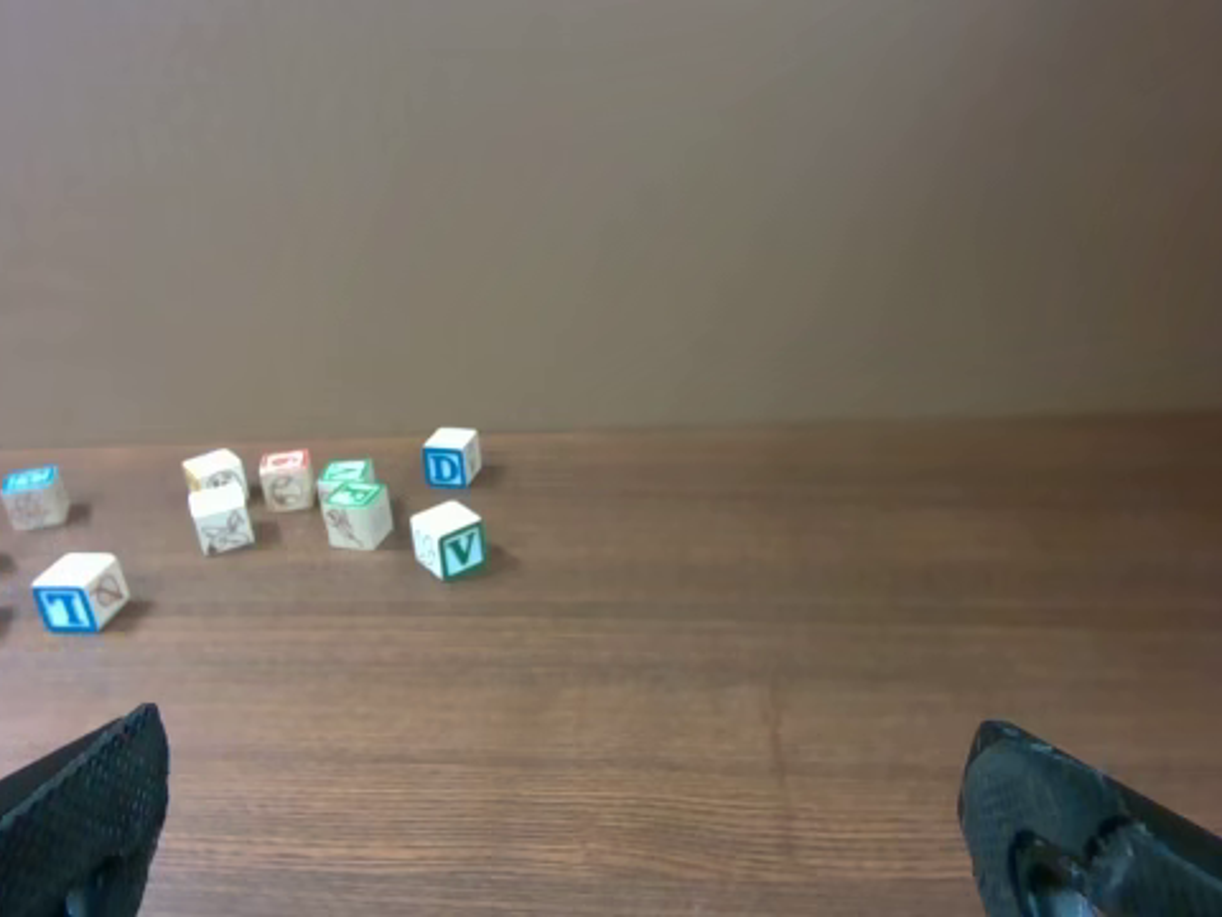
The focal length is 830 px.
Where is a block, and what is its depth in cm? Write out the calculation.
Pixel: (77, 589)
Endpoints: (80, 554), (80, 632)
Span in pixels = 632 - 554 = 78 px
Physical span ≈ 4.1 cm
Distance = focal length · physical span / span in pixels = 830 · 4.1 / 78 = 43.6 cm
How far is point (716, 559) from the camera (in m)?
0.46
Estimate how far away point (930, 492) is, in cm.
50.7
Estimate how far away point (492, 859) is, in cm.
29.2
